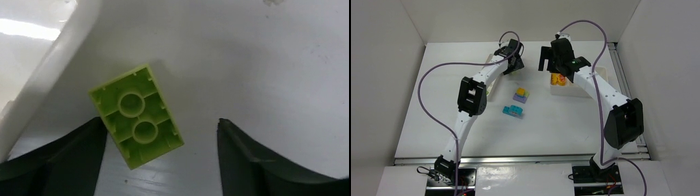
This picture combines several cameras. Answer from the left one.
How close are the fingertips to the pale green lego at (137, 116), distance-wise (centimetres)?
1.8 centimetres.
